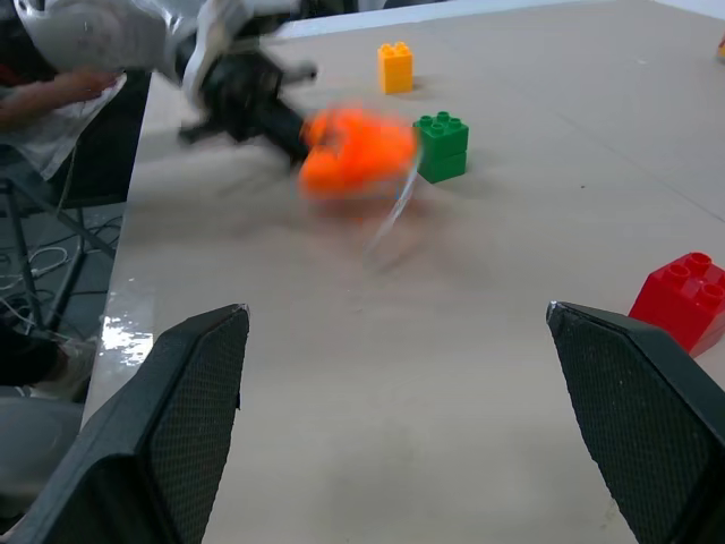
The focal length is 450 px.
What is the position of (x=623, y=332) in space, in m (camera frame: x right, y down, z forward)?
(0.046, 0.010, 0.076)

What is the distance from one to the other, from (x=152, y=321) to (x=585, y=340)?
230 millimetres

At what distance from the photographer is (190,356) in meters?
0.07

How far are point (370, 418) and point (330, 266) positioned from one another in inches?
4.03

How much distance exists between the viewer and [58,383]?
103.7cm

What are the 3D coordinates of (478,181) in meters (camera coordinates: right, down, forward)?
(0.090, -0.068, 0.333)

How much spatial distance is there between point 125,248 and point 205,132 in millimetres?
101

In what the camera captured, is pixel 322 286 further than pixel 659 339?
Yes

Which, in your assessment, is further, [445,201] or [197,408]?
[445,201]

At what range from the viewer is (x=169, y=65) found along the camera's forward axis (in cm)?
32.4

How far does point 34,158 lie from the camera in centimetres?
99.9

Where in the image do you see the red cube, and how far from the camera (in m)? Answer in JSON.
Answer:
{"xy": [682, 298], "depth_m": 0.191}

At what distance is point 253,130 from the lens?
0.32 m

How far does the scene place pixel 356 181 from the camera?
10.69 inches

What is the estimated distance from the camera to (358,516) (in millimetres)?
164

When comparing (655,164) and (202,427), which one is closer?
(202,427)

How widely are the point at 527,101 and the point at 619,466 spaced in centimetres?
42.9

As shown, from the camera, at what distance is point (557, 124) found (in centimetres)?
39.4
